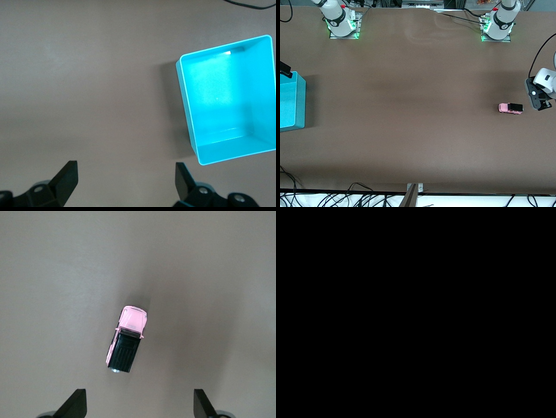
**Lateral offset direction of the pink jeep toy at [126, 345] relative to the TCP: left or right?
[A] right [B] left**
[B]

**How far forward, along the gripper's axis, is the pink jeep toy at [126, 345] from the tips of the jaws?
[A] 4.9 in [B] 7.0 in**
[B]

